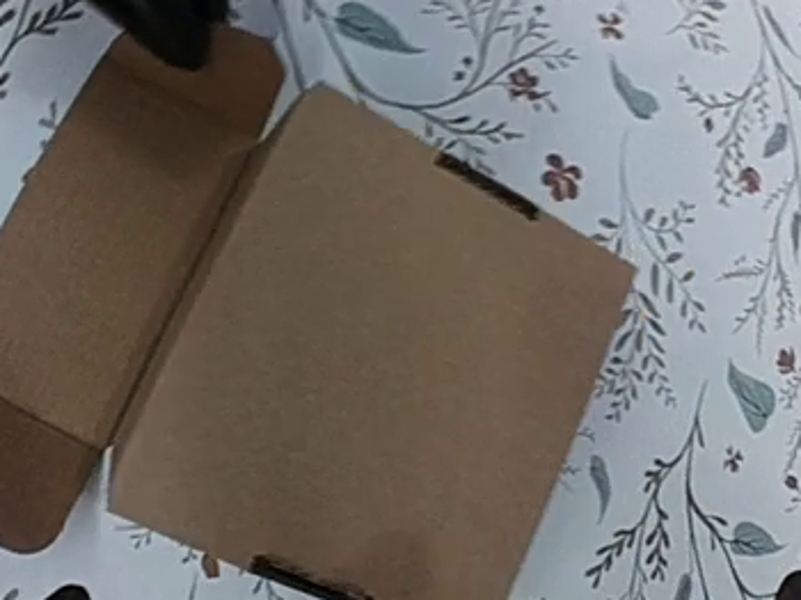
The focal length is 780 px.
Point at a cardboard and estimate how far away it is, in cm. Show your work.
Position in the image: (332, 342)
Opposite edges: (195, 545), (373, 116)
Size in the image = sqrt((373 - 195)^2 + (545 - 116)^2) = 464 px
Physical size: about 10.8 cm
Depth = focal length * physical size / size in the image = 780 * 10.8 / 464 = 18.2 cm
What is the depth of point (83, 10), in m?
0.225
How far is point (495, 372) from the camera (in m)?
0.188
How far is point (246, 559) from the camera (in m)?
0.162
